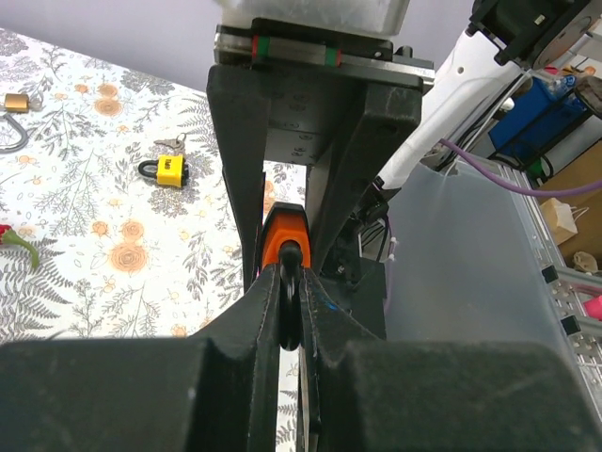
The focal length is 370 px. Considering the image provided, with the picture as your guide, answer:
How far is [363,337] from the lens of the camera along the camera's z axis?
78mm

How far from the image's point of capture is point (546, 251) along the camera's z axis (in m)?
0.789

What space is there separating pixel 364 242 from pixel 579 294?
489 millimetres

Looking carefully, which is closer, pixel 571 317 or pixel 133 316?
pixel 133 316

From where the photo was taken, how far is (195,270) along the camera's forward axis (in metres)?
0.488

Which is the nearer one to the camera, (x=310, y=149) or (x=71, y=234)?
(x=310, y=149)

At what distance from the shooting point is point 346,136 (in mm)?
143

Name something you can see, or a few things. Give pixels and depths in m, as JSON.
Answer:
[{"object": "yellow padlock", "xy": [169, 170], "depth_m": 0.527}, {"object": "orange padlock", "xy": [282, 226], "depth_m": 0.161}, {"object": "tabletop", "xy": [85, 235], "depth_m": 0.463}]

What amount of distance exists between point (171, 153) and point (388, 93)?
0.514 meters

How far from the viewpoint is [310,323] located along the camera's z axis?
8.9cm

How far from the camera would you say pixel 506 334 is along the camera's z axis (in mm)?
616

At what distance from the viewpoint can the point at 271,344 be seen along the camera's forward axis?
0.307 feet

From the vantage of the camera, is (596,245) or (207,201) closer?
(207,201)

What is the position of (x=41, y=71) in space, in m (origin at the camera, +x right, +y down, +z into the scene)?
(-0.405, -0.255, 0.586)

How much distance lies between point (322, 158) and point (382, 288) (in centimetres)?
42.9

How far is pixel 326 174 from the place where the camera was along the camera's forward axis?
0.539 ft

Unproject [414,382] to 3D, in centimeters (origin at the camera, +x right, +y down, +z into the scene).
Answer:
(1.0, 1.3, 3.1)

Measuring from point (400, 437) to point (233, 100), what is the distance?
0.113 meters
